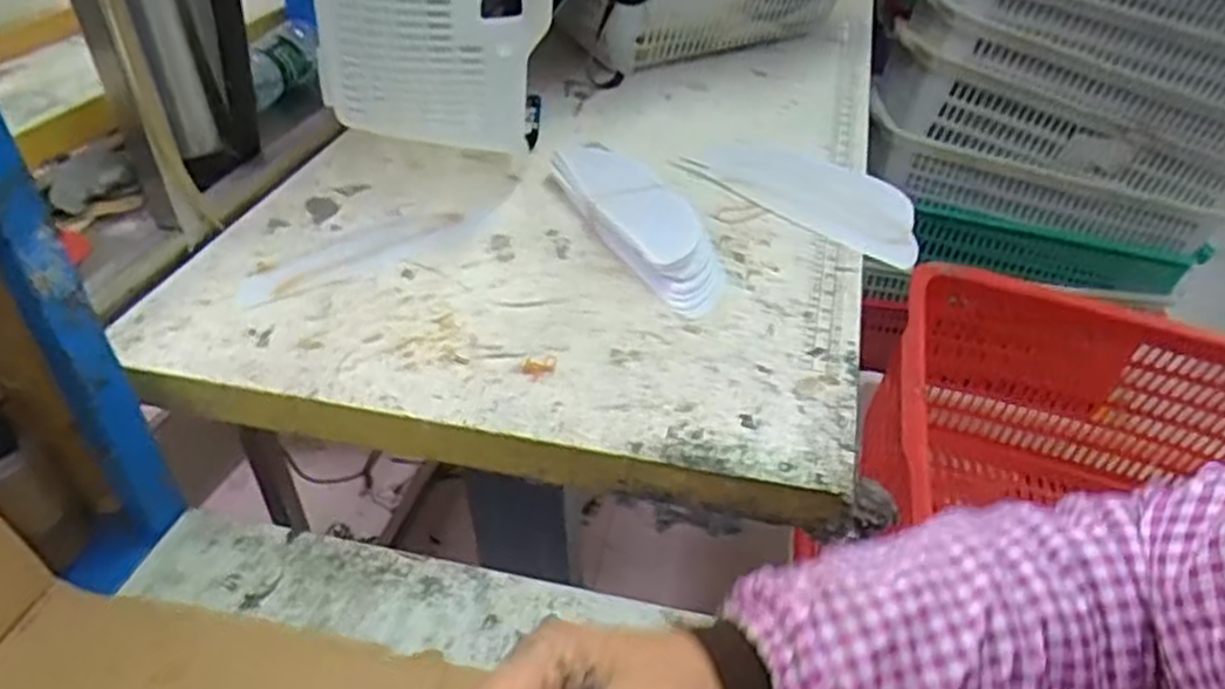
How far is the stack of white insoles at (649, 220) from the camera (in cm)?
73.0
